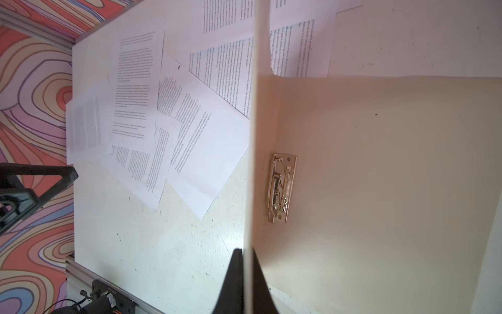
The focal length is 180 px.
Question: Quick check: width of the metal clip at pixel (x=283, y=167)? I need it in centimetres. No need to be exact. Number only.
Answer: 3

